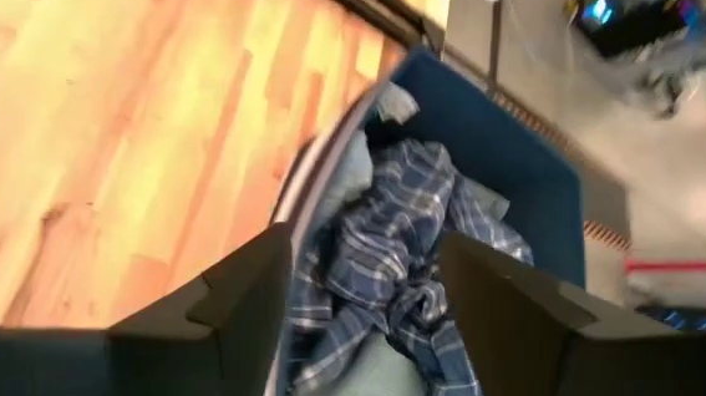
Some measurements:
finger alignment to the plaid cloth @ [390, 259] (meters; positive means right and up) = (+0.04, -0.11)
distance from camera to the plaid cloth (meters) = 0.32
